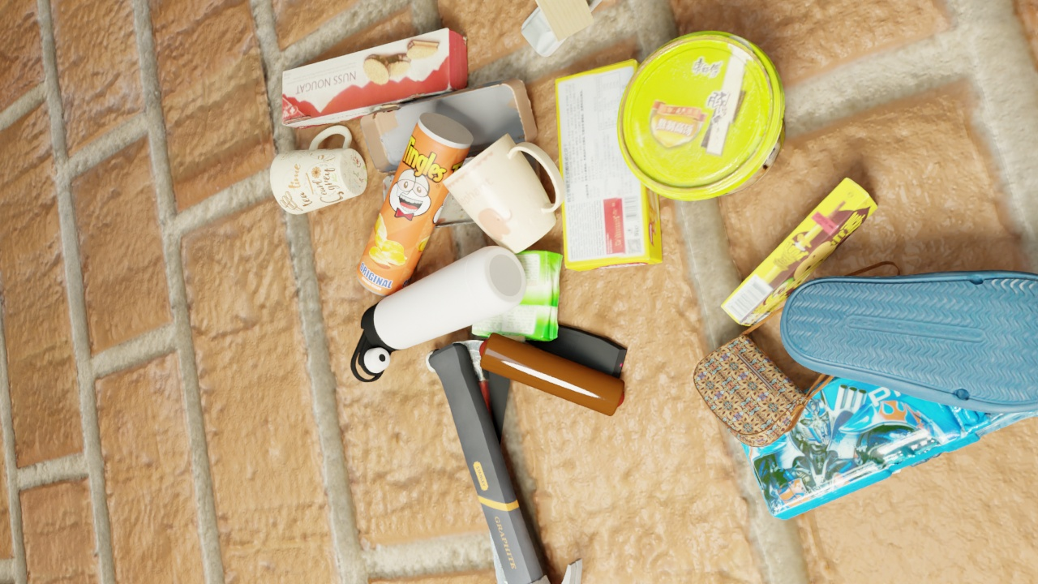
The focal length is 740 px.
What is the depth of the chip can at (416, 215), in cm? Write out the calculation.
Edge pixels: (450, 118), (373, 293)
Actual size across the line of sight: about 21.5 cm
Apparent size = sqrt((450 - 373)^2 + (293 - 118)^2) = 191 px
Depth = focal length * actual size / apparent size = 740 * 21.5 / 191 = 83.3 cm
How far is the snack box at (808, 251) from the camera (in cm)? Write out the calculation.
Edge pixels: (733, 321), (865, 189)
Actual size across the line of sight: about 16.2 cm
Apparent size = sqrt((865 - 733)^2 + (321 - 189)^2) = 187 px
Depth = focal length * actual size / apparent size = 740 * 16.2 / 187 = 64.1 cm
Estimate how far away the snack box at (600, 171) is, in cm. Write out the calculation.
Edge pixels: (600, 67), (613, 265)
Actual size across the line of sight: about 20.1 cm
Apparent size = sqrt((613 - 600)^2 + (265 - 67)^2) = 198 px
Depth = focal length * actual size / apparent size = 740 * 20.1 / 198 = 75.1 cm
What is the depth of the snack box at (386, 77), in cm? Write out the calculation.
Edge pixels: (282, 104), (467, 55)
Actual size across the line of sight: about 23.8 cm
Apparent size = sqrt((467 - 282)^2 + (104 - 55)^2) = 191 px
Depth = focal length * actual size / apparent size = 740 * 23.8 / 191 = 92.2 cm
